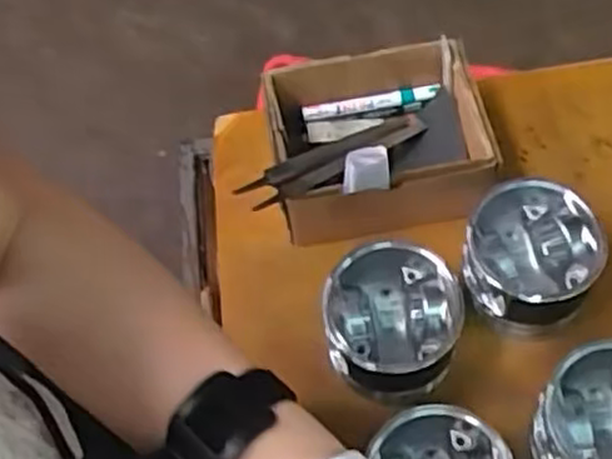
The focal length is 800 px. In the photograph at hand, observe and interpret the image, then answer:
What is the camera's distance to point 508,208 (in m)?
0.717

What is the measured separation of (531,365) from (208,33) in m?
1.619

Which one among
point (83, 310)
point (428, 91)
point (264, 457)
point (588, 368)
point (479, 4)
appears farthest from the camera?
point (479, 4)

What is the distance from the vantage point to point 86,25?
203.5 centimetres

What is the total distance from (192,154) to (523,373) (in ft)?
1.447

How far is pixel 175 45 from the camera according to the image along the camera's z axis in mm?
1898

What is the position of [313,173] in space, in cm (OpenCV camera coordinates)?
(0.7, -5.1, 71.8)

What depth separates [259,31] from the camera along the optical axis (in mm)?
2110

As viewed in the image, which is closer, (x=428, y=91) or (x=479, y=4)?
(x=428, y=91)

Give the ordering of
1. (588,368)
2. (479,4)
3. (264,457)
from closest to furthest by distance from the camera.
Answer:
(264,457) → (588,368) → (479,4)

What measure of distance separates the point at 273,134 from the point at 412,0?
1.359 meters

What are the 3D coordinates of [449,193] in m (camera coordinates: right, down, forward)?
(0.137, -0.035, 0.756)

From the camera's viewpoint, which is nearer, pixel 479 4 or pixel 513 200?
pixel 513 200

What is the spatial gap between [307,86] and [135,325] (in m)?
0.479

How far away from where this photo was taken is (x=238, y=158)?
839 mm

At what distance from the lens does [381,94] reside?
2.681ft

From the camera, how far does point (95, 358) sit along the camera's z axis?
0.378m

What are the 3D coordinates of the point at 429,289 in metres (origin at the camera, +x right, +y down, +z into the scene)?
(0.103, 0.049, 0.664)

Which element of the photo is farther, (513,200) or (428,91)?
(428,91)

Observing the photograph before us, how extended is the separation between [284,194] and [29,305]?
354mm

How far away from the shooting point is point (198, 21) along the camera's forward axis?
209.9cm

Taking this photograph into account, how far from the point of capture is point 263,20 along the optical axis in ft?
6.851

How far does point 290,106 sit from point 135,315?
48.9cm
